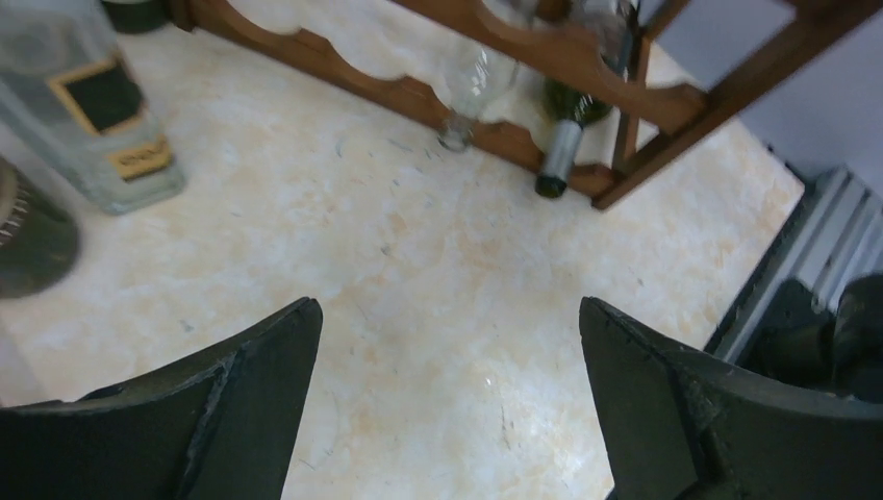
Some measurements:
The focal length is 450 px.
Seen through the front of a slide of this image, which side holds the bottle at pixel 75,111, left or right?
Answer: Left.
To move the rack at pixel 685,109 farther from the middle of the picture, which way would it have to go, left or right?
Answer: Right.
